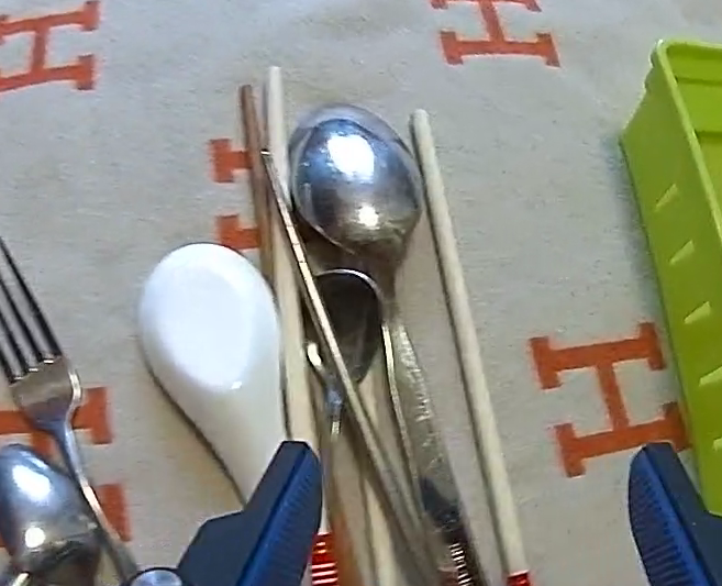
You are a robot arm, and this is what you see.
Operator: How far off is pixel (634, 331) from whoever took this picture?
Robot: 208 millimeters
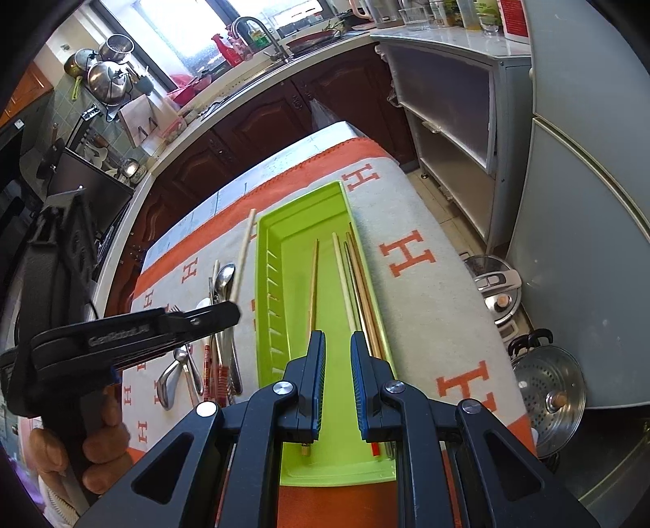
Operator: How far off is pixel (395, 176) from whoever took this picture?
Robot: 316 millimeters
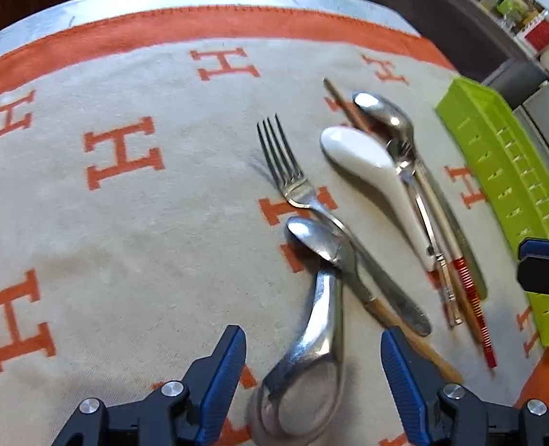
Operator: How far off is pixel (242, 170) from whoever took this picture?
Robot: 170 millimeters
